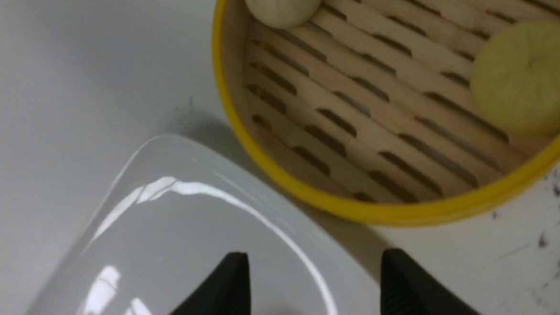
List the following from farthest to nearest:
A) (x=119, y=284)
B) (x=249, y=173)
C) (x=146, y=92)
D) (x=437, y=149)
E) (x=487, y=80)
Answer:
(x=146, y=92) > (x=119, y=284) > (x=249, y=173) > (x=437, y=149) > (x=487, y=80)

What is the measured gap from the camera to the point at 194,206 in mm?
315

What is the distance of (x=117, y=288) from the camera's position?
0.32 meters

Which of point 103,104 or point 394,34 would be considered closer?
point 394,34

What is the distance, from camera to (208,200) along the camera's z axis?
31.0cm

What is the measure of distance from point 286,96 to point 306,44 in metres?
0.04

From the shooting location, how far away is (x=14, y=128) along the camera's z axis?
41.4 cm

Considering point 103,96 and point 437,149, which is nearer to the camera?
point 437,149

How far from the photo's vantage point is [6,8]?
46.7cm

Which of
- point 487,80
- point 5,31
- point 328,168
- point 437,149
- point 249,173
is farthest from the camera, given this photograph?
point 5,31

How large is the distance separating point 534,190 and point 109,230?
0.29 meters

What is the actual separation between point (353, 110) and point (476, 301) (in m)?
0.13

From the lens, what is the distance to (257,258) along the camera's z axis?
287 mm

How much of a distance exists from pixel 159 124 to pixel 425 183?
0.706ft

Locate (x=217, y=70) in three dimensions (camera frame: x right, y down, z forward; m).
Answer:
(-0.040, -0.055, 0.279)

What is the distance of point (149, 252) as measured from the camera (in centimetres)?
32.1

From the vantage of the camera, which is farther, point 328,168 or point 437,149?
point 328,168

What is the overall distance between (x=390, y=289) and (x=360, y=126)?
0.552 ft

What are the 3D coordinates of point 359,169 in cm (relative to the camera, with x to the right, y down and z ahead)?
(4.8, 0.7, 25.7)

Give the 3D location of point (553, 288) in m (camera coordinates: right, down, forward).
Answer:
(0.148, 0.071, 0.228)

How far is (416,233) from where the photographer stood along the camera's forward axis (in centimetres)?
26.0

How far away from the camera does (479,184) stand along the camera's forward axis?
227mm

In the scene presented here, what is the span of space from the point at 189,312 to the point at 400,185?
0.604 feet
